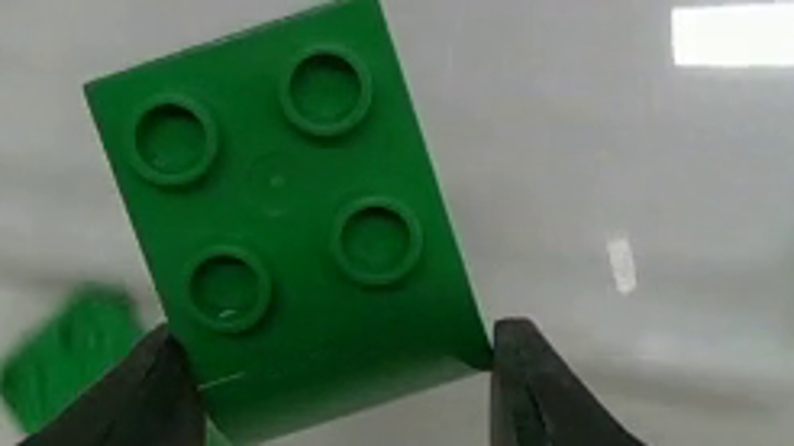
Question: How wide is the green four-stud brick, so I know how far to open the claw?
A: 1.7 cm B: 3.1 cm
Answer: B

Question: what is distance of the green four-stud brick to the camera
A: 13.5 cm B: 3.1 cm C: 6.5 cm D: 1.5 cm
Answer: A

